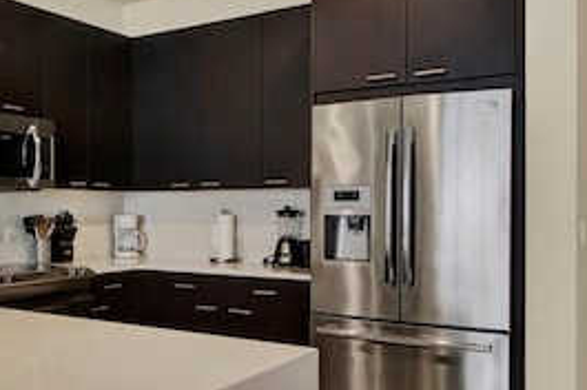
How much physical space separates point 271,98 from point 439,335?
1.71 metres

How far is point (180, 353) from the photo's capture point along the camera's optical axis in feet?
5.51

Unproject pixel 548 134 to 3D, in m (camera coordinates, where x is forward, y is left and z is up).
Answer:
(3.27, -1.02, 0.25)

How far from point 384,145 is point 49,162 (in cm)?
180

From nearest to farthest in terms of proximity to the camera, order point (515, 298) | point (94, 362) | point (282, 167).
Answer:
point (94, 362) < point (515, 298) < point (282, 167)

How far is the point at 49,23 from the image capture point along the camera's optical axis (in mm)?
3996

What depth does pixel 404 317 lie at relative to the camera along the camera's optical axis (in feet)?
11.3

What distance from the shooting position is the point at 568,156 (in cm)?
323

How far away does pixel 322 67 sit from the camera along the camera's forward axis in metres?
3.74

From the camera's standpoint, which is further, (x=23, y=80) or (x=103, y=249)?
(x=103, y=249)

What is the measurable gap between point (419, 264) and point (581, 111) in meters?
0.93

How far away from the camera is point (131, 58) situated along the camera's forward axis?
15.6 ft

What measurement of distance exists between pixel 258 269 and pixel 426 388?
1.25 metres

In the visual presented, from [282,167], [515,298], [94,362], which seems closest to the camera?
[94,362]

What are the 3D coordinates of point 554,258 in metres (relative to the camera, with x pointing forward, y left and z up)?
(3.25, -1.05, -0.27)

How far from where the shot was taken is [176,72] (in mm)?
4602

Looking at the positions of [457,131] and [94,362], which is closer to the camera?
[94,362]

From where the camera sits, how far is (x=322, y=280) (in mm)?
3639

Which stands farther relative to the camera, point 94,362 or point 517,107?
point 517,107

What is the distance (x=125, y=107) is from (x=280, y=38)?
3.79ft

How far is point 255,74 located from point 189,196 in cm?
103

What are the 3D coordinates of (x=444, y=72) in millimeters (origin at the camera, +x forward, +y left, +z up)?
(3474, -652, 556)

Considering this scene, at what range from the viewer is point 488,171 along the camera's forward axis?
334 centimetres
